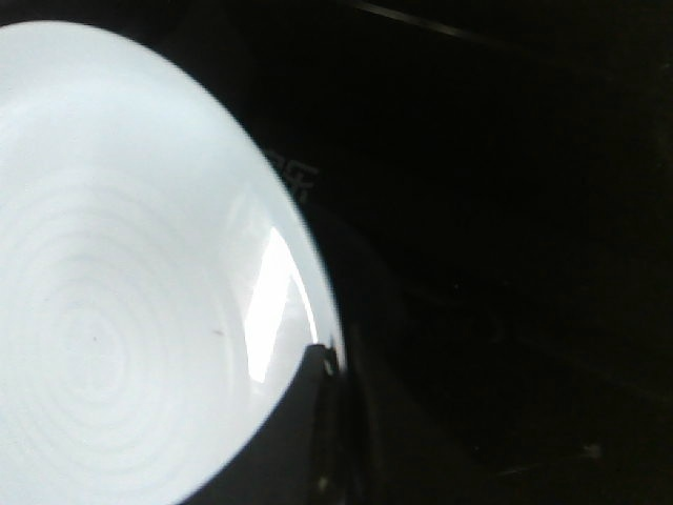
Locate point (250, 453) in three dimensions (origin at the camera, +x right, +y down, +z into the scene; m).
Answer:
(-0.012, 0.030, 0.073)

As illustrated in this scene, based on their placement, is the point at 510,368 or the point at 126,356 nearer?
the point at 126,356

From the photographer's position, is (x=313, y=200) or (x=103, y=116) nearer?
(x=103, y=116)

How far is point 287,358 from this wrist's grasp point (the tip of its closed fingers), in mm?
18

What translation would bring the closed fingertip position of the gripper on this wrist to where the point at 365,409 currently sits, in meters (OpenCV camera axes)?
(0.002, -0.004, -0.032)

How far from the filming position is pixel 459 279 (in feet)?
0.608

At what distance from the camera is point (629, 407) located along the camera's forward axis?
0.168m

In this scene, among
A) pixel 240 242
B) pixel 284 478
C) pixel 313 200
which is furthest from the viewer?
pixel 313 200

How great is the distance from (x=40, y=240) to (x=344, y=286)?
9.9 cm

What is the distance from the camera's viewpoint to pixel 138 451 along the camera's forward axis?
14.0 centimetres

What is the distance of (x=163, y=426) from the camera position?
13.8cm

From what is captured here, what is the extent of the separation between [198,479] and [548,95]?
0.170 metres

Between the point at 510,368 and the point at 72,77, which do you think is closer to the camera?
the point at 72,77

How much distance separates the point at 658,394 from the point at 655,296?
31 mm

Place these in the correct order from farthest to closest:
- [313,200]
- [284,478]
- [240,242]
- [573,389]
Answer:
1. [313,200]
2. [573,389]
3. [240,242]
4. [284,478]

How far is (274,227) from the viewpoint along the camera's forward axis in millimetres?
125

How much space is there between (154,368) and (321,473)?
85mm

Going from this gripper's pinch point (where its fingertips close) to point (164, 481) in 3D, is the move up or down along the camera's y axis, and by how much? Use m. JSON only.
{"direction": "down", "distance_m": 0.031}

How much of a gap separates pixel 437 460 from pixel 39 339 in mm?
125

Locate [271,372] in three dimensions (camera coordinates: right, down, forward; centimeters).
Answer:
(-1.5, 3.3, 12.9)

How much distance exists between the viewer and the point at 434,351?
0.183 m

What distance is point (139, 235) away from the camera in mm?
138

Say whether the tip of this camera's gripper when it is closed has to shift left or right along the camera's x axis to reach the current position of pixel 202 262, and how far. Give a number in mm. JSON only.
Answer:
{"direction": "left", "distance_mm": 37}

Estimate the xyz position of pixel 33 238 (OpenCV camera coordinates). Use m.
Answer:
(-0.085, -0.001, 0.147)

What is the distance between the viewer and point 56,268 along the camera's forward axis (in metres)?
0.146

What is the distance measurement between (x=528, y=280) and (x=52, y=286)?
15.1 cm

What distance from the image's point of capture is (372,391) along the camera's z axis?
8.9 cm
